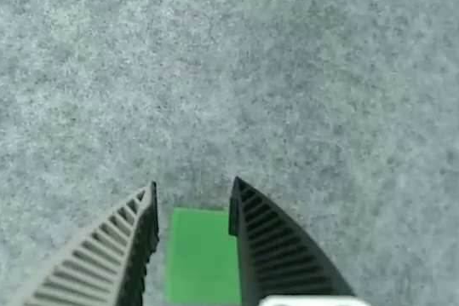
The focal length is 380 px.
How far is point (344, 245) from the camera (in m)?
0.168
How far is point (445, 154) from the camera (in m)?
0.180
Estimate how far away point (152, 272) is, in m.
0.155
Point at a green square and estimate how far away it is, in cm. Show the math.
Pixel: (203, 256)
Endpoints: (201, 303), (205, 209)
Size in pixels = √((205 − 201)² + (303 − 209)²) = 94 px
True size ≈ 3.6 cm
Depth = focal length × true size ÷ size in pixels = 380 × 3.6 ÷ 94 = 14.6 cm
